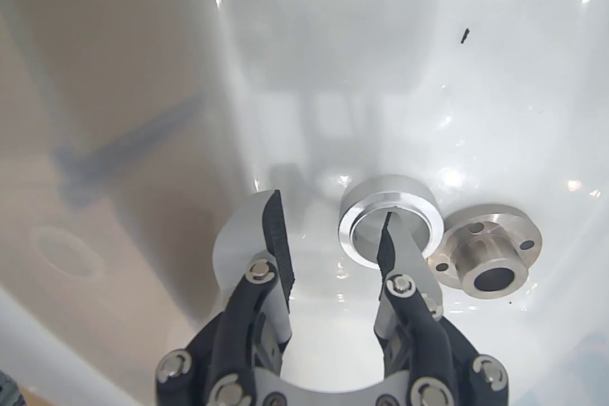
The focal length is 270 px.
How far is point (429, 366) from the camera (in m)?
0.07
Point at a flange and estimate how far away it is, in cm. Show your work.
Pixel: (486, 252)
Edge pixels: (467, 294), (506, 205)
Size in the image = sqrt((506 - 467)**2 + (294 - 205)**2) = 97 px
True size ~ 4.7 cm
Depth = focal length * true size / size in the image = 270 * 4.7 / 97 = 13.1 cm
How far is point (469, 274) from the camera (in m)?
0.13
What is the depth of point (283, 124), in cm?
11.0
